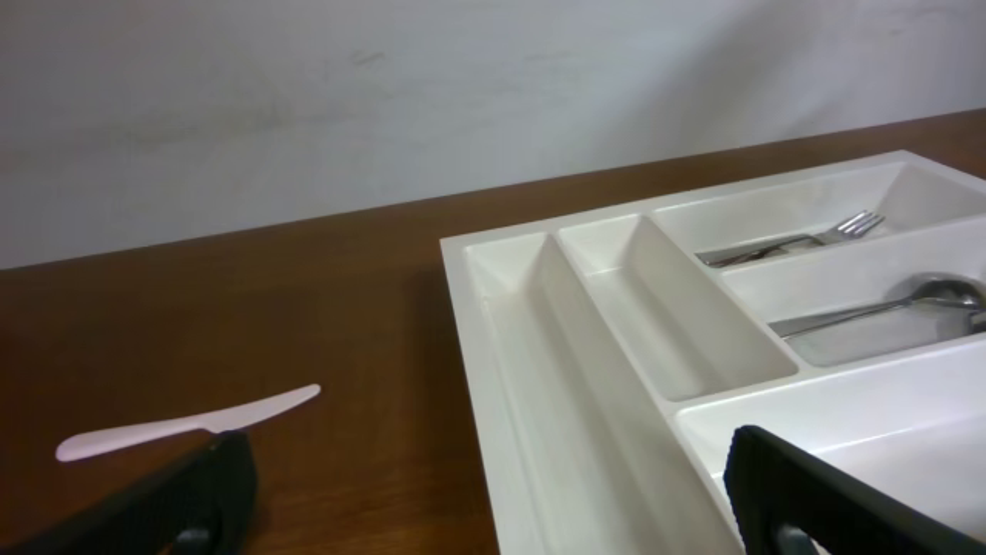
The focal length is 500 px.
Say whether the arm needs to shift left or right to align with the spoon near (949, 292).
Should be right.
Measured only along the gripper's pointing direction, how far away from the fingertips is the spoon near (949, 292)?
23.9 cm or so.
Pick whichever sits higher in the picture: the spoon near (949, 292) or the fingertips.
In the picture, the spoon near (949, 292) appears higher than the fingertips.
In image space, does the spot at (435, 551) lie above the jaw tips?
No.
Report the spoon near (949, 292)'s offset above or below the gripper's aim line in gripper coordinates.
The TCP, moving up or down in the end effector's frame to center on the spoon near (949, 292), needs to go 9.0 cm down.
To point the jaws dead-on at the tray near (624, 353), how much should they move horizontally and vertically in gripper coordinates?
To center the tray near (624, 353) on the tool axis, the gripper moves 7.3 cm right and 9.0 cm down.
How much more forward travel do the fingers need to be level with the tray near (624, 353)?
Something like 16.4 cm.
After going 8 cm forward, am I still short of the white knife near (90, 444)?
yes
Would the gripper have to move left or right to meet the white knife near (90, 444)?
Pretty sure it's left.
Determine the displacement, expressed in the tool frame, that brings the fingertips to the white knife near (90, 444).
It's 27.6 cm left, 17.8 cm down and 18.1 cm forward.
